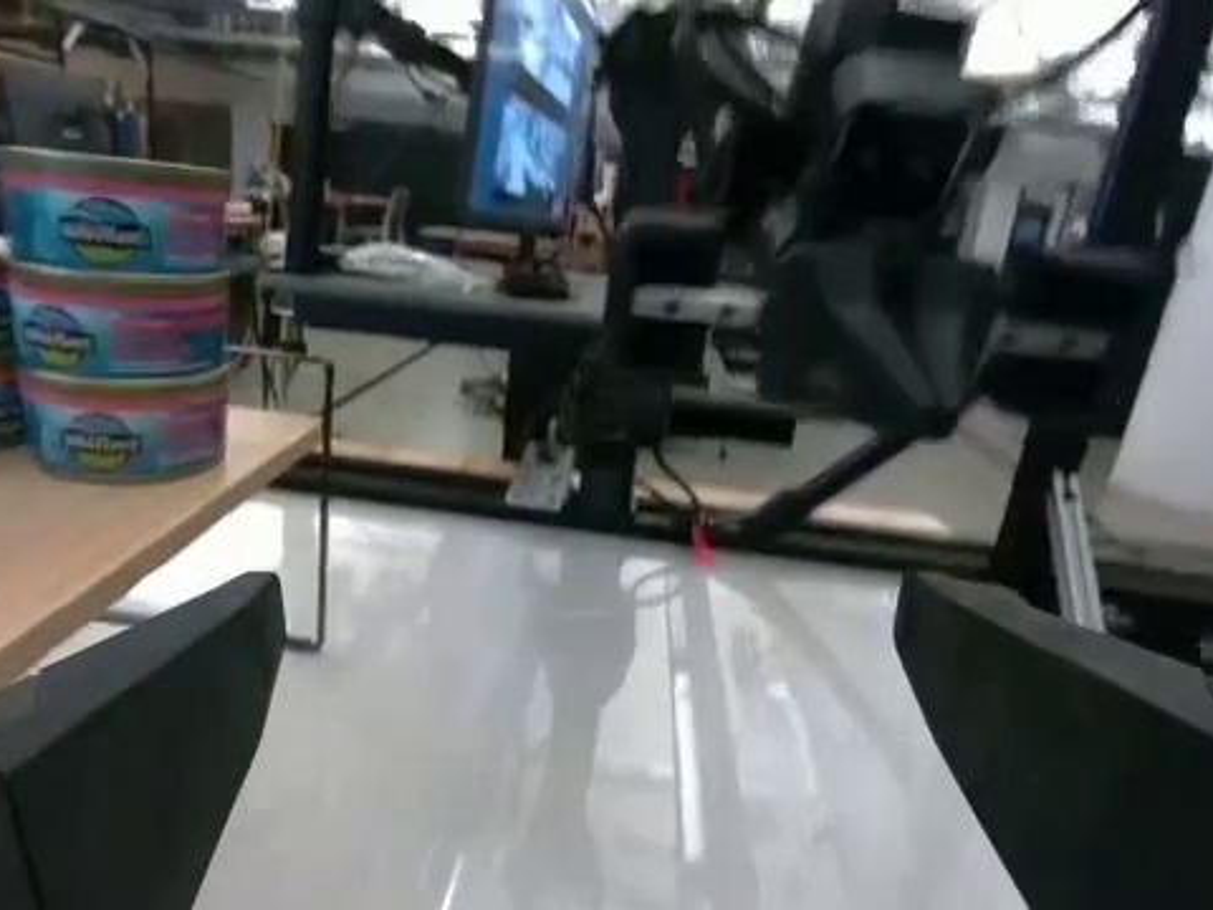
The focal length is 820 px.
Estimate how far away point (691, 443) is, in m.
1.07
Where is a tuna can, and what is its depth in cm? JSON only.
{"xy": [117, 428], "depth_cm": 32.1}
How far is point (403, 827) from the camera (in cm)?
36.3
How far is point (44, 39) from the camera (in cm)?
448.2
